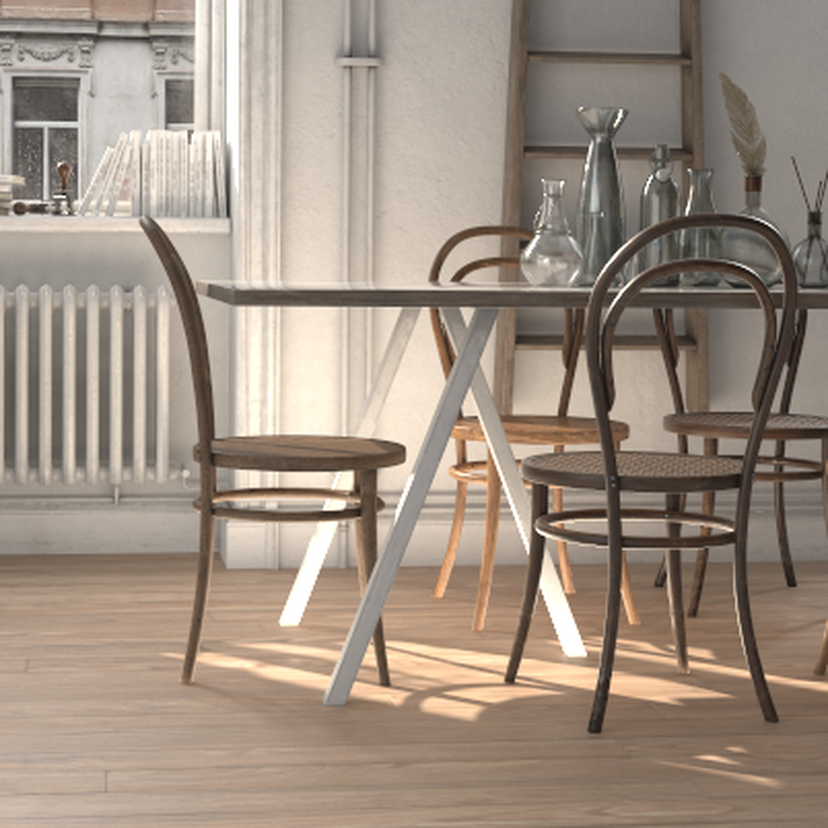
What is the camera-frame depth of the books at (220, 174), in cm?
521.6
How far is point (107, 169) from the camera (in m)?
5.128
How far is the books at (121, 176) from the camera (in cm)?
518.3
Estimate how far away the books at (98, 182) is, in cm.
517.8
